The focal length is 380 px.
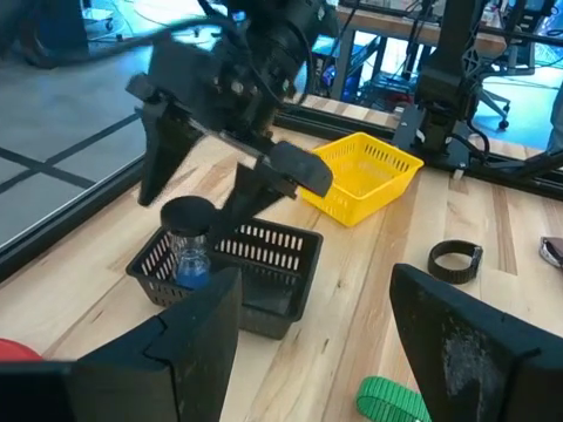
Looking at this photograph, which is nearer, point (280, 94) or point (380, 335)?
point (280, 94)

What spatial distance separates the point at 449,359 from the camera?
0.075 metres

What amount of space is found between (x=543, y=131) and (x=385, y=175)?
9.897 feet

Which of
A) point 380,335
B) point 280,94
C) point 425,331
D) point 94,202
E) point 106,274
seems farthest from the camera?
point 94,202

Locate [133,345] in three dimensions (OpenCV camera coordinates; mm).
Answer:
(-24, 22, 62)

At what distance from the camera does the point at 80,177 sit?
6.515 feet

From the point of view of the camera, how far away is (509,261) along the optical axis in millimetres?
456

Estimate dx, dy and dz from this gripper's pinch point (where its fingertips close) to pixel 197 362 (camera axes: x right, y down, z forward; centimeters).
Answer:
(-2.6, 0.7, -4.2)

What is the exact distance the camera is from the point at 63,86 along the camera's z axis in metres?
2.919

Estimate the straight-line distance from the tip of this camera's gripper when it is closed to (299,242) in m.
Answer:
0.284

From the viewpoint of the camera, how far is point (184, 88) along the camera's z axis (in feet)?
0.830

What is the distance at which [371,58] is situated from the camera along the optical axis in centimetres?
295.4

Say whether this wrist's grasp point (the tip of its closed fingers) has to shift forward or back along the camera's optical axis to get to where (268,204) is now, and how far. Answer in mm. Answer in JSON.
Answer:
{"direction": "forward", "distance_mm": 185}

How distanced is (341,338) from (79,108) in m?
2.832

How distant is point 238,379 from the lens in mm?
311

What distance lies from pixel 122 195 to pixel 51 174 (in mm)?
1809

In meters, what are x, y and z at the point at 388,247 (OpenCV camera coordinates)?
(0.130, 0.045, 0.457)

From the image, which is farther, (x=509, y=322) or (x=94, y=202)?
(x=94, y=202)

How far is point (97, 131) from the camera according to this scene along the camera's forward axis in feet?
7.883

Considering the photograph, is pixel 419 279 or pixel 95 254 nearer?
pixel 419 279

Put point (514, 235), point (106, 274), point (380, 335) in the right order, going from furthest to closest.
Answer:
1. point (514, 235)
2. point (106, 274)
3. point (380, 335)

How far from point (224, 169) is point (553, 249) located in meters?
0.447

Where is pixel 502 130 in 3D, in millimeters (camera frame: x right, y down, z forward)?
(1667, -605, 2826)

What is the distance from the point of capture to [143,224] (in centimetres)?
45.4

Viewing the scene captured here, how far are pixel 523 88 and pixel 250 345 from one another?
4.308m

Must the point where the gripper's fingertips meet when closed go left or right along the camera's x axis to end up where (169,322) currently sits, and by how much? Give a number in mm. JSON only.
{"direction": "left", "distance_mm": 32}

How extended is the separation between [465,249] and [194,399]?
1.458ft
